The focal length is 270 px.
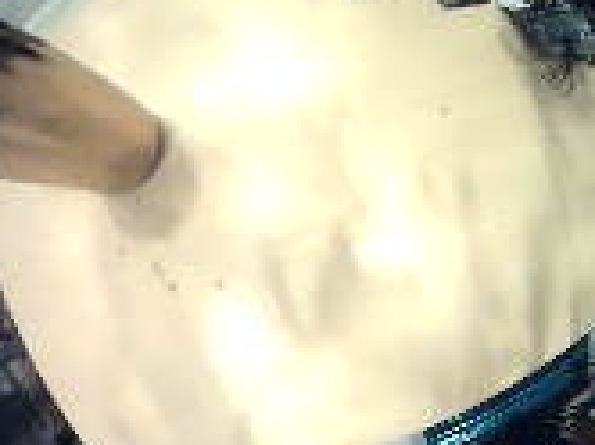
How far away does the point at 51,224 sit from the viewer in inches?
10.62

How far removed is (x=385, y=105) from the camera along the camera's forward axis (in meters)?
0.269

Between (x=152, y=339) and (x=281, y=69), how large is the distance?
32.3cm

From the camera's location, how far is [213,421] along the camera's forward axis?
0.795 feet

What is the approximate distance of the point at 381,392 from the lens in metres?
0.242

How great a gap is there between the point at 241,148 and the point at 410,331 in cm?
24.8

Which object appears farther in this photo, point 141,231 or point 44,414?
point 44,414

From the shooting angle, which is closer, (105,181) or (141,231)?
(105,181)

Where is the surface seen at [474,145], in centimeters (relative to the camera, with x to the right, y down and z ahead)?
(18.4, -9.2, 26.3)

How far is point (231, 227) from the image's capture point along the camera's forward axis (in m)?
0.262

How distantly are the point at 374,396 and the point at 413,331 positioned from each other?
0.082 meters

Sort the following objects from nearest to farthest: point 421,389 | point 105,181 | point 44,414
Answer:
point 105,181 < point 421,389 < point 44,414

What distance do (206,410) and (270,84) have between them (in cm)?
36.7

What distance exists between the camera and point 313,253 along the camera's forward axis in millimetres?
257

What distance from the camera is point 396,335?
24.8 cm

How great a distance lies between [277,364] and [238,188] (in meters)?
0.184

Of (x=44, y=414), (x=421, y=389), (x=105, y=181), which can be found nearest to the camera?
(x=105, y=181)

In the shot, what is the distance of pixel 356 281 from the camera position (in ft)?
0.833

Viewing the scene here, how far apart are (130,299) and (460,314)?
1.185ft

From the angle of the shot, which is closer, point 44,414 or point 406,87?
point 406,87

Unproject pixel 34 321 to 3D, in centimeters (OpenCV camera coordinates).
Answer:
(-38.2, 11.2, 25.9)

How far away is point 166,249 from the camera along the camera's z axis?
0.262 meters

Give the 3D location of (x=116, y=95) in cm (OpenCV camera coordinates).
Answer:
(-14.3, -11.8, 19.5)
